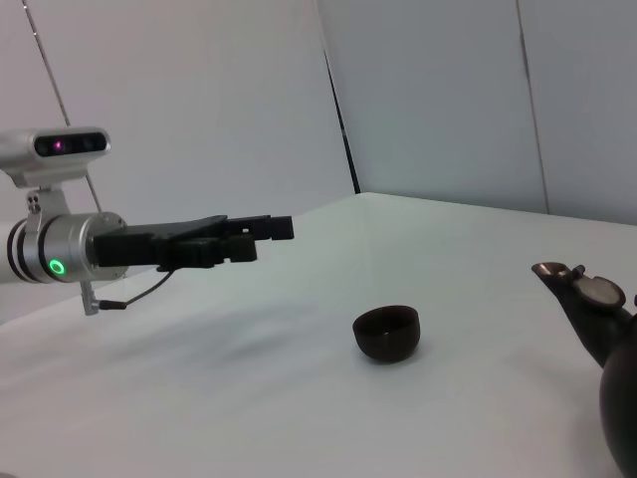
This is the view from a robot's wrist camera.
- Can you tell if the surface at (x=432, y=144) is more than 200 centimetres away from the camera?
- no
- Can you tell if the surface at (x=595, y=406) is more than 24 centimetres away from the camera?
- yes
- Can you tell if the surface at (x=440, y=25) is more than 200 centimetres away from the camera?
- no
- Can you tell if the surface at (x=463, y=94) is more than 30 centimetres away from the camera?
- yes
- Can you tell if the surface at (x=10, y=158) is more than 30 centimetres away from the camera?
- yes
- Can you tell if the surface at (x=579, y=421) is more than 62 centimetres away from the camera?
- no
